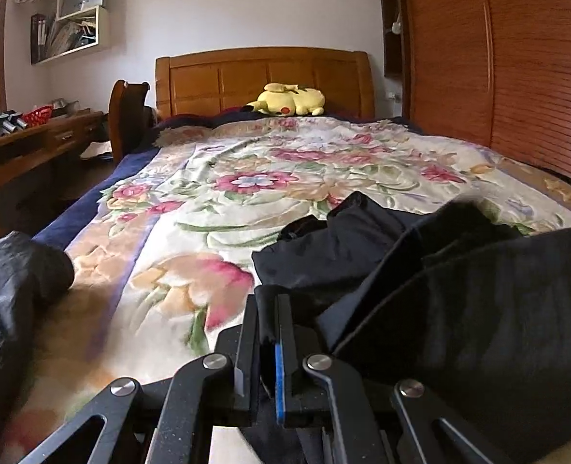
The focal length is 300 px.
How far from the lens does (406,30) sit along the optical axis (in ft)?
4.578

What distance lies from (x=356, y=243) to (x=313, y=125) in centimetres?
127.5

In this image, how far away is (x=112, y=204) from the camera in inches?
24.32

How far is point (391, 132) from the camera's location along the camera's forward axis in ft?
4.445

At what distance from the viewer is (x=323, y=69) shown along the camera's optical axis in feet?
5.750

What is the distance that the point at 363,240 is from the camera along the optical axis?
0.375 meters

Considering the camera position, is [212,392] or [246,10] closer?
[212,392]

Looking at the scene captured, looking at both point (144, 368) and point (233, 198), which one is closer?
point (144, 368)

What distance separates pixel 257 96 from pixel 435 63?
108.7 centimetres

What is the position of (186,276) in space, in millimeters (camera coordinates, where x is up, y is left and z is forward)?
(-56, 125, 363)

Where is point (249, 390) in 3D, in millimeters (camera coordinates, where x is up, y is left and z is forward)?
(-41, 9, 69)

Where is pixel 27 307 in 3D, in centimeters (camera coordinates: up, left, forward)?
(-7.6, 25.6, 20.9)

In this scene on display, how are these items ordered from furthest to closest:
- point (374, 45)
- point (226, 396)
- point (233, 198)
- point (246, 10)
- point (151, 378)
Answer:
point (374, 45)
point (246, 10)
point (233, 198)
point (151, 378)
point (226, 396)

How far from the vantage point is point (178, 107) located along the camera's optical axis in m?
1.659

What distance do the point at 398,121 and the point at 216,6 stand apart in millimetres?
1392

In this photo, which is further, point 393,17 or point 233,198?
point 393,17

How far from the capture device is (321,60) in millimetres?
1735

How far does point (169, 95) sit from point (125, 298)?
1694mm

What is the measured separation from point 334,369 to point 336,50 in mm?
2115

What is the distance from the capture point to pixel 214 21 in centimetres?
155.5

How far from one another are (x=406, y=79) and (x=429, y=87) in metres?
0.195

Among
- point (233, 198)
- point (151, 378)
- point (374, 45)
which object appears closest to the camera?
point (151, 378)

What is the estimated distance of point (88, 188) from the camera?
3.221 feet
